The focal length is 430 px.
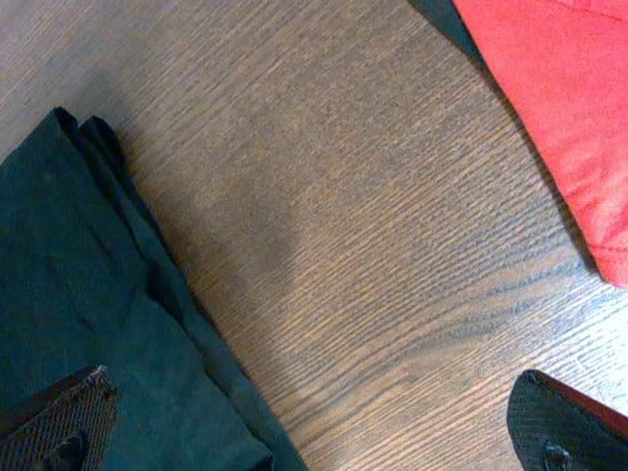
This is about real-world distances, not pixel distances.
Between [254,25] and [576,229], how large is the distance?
193 millimetres

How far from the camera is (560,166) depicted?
18.5 cm

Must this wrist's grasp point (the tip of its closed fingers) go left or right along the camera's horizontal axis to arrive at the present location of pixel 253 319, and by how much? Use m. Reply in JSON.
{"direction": "left", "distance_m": 0.032}

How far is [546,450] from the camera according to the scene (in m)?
0.08

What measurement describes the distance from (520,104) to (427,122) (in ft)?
0.14

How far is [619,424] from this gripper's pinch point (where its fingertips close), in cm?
5.7

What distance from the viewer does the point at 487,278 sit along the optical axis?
0.654 feet

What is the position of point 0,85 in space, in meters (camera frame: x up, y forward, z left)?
(0.099, 0.277, 0.207)

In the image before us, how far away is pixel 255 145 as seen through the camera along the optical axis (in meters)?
0.23

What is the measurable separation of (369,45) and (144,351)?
0.21 metres

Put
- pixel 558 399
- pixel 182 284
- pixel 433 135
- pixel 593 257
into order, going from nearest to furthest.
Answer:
pixel 558 399 → pixel 593 257 → pixel 433 135 → pixel 182 284

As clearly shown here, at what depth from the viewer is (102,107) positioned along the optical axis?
0.839 ft

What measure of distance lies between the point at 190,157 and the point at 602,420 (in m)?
0.22

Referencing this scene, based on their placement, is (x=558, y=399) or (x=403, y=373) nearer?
(x=558, y=399)

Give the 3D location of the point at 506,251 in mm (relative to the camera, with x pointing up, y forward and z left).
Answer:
(-8, 197, -90)

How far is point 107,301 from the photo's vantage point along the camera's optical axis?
25.1 cm

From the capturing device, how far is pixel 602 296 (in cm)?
18.7

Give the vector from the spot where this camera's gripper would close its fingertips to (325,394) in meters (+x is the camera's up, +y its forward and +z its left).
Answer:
(-0.047, 0.124, -0.006)

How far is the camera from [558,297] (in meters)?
0.19

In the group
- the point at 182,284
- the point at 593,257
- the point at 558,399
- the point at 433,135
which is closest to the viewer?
the point at 558,399

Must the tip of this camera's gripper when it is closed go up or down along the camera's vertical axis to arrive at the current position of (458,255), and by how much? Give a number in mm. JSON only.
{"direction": "up", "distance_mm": 25}

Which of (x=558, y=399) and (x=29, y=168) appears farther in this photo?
(x=29, y=168)

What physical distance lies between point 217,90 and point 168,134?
39 millimetres

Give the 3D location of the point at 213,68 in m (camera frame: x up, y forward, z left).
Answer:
(0.094, 0.237, 0.056)

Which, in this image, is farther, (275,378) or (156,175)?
(156,175)

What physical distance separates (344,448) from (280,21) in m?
0.23

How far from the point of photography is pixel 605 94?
179 mm
